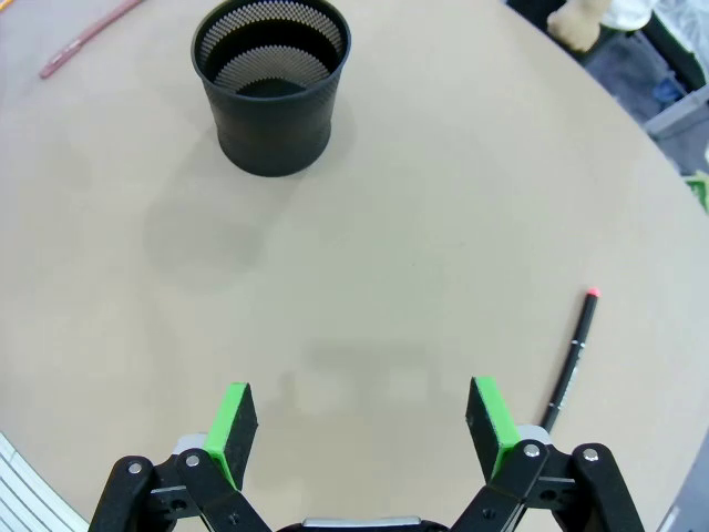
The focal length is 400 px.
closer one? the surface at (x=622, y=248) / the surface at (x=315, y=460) the surface at (x=315, y=460)
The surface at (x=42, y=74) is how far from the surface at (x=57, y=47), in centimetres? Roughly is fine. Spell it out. three centimetres
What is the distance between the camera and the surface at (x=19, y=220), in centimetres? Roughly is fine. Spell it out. twenty-three centimetres
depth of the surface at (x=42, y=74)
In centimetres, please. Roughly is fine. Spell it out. twenty-five centimetres
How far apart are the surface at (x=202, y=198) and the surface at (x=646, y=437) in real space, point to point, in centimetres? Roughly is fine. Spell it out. forty-four centimetres
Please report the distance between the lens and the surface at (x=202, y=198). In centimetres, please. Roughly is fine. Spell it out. twenty-six centimetres
